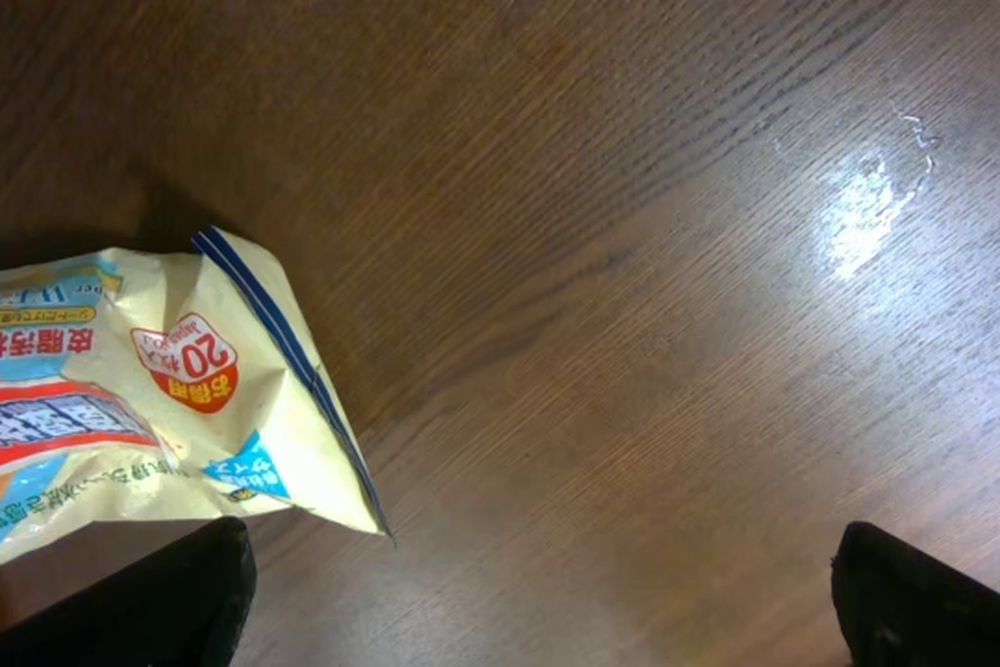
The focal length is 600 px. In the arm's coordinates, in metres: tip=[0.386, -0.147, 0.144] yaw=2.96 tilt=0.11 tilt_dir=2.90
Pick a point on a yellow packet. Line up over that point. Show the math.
Yellow packet: at (104, 417)
Going straight down, the gripper lands at: (501, 257)
Gap right in the picture ≈ -0.136 m
Gap up in the picture ≈ -0.039 m
Picture right, in the arm's axes = (cos(yaw), sin(yaw)) = (cos(2.96), sin(2.96)) = (-0.984, 0.181)
Picture up, in the arm's axes = (-sin(yaw), cos(yaw)) = (-0.181, -0.984)
Move = gap right × picture right + gap up × picture up = -0.136 × (-0.984, 0.181) + (-0.039) × (-0.181, -0.984) = (0.141, 0.014) m
Target = tip + move = (0.386, -0.147) + (0.141, 0.014) = (0.527, -0.133) m
Distance to move = √(0.141² + 0.014²) = 0.142 m
Lined up before moving (within 0.02 m)? 0.142 ≥ 0.02, so no
